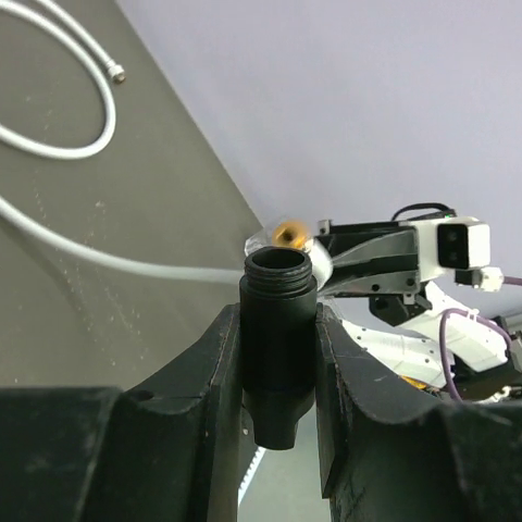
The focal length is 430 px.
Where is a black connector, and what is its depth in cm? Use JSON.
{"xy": [277, 337], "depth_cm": 12.4}
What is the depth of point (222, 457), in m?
0.093
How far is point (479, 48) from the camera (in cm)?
66.8
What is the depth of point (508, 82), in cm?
67.6
